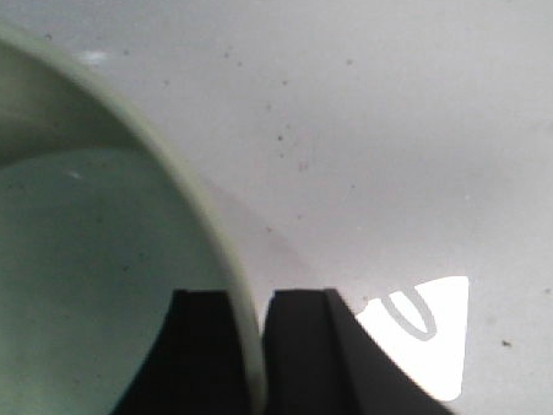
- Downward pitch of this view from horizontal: 80 deg
